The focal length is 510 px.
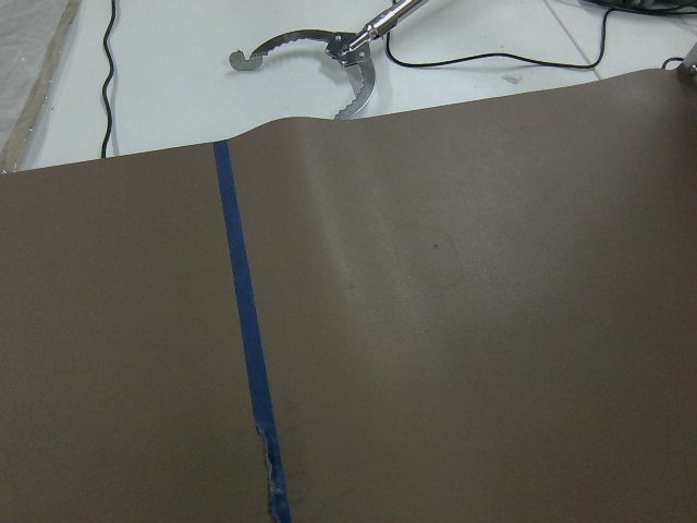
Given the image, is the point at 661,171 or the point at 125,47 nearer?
the point at 661,171

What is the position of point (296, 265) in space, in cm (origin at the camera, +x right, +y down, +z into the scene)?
(-3.2, 0.1, 30.9)

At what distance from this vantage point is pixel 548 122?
375 mm

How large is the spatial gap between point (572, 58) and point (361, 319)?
0.464 metres

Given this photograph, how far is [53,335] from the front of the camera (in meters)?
0.283

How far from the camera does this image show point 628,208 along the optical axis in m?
0.337

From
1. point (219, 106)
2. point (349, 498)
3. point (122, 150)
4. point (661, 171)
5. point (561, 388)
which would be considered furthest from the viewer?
point (219, 106)

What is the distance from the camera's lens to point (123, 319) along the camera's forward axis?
0.945ft

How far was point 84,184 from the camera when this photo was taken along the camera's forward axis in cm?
33.4

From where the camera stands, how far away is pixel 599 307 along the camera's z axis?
30.0cm

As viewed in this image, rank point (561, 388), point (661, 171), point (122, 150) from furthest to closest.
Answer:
point (122, 150), point (661, 171), point (561, 388)

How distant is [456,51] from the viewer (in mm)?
578

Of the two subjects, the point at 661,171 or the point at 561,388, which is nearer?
the point at 561,388

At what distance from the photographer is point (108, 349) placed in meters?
0.280

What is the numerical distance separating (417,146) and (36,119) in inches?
15.28

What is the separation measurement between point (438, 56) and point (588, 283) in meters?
0.365

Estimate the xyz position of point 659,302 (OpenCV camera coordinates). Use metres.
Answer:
(0.186, 0.023, 0.303)

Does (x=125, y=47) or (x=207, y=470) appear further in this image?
(x=125, y=47)

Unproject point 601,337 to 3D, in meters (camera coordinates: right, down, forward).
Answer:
(0.145, 0.042, 0.291)

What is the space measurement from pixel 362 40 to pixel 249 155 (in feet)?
0.844

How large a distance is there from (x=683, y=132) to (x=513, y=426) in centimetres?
26.7

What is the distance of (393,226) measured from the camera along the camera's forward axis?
12.79 inches

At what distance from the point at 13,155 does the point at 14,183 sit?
0.555 ft
